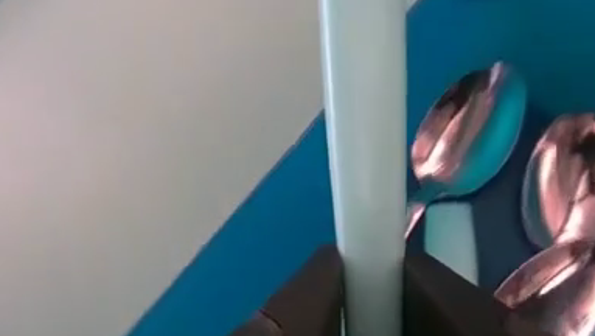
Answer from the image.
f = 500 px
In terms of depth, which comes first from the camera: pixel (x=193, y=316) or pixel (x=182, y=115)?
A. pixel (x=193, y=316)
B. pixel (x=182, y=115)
A
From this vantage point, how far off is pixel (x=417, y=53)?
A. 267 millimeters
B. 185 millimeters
B
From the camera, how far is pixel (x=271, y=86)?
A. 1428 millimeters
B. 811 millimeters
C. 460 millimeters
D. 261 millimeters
D
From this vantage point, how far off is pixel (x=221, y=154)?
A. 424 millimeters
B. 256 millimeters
B
